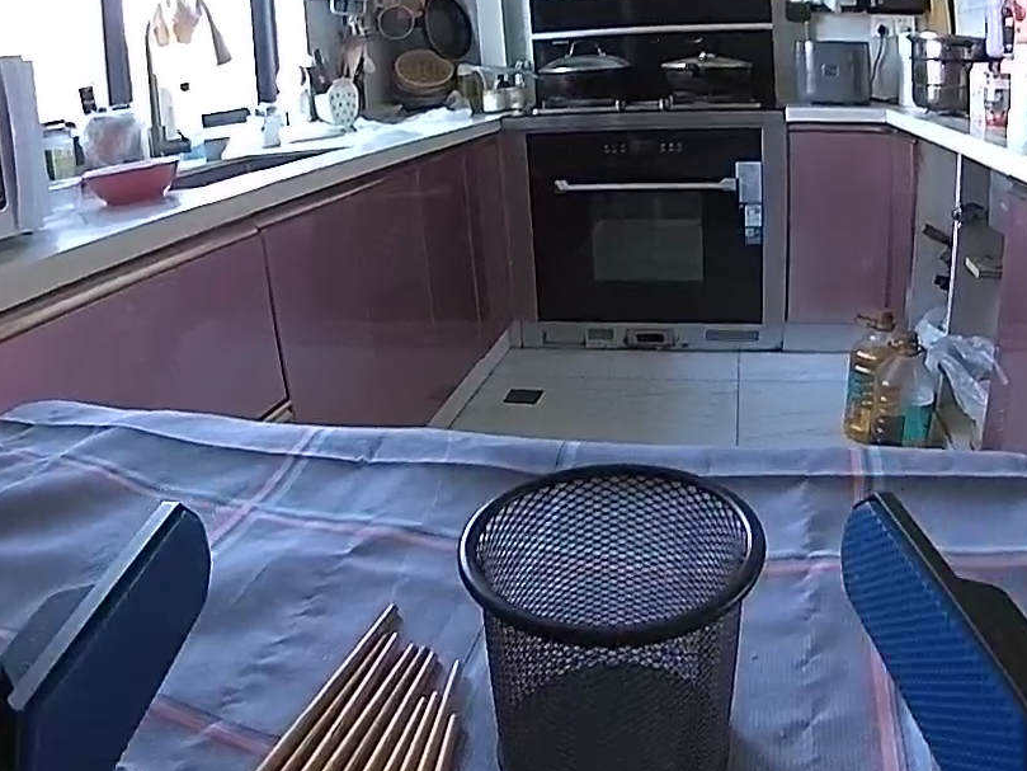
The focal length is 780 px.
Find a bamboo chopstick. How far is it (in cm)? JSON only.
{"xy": [321, 705], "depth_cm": 27.1}
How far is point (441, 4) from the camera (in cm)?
293.9
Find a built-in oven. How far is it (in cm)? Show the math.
Pixel: (653, 212)
Endpoints: (528, 229), (781, 229)
Size in the image = 781 - 528 = 253 px
True size ≈ 83.2 cm
Depth = focal length × true size / size in the image = 780 × 83.2 / 253 = 256.5 cm
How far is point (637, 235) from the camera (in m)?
2.529
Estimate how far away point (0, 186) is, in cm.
87.5
